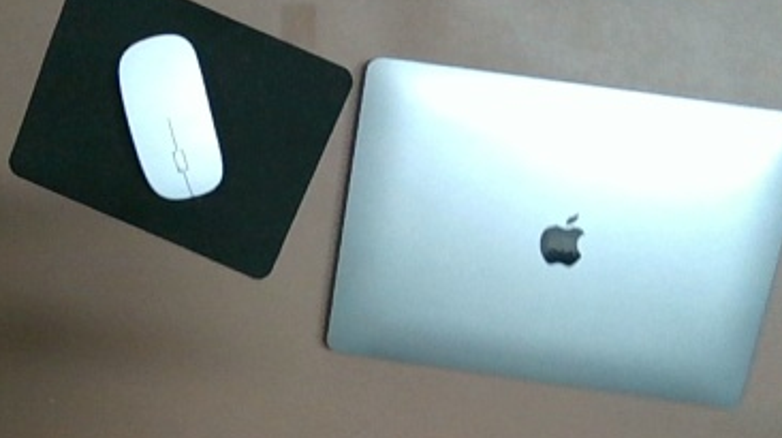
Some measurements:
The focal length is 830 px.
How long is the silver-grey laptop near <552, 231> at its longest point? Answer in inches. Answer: ~11.9 inches
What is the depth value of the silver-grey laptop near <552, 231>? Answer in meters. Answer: ~0.577 meters
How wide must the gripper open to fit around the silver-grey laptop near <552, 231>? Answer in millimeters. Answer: ~210 millimeters
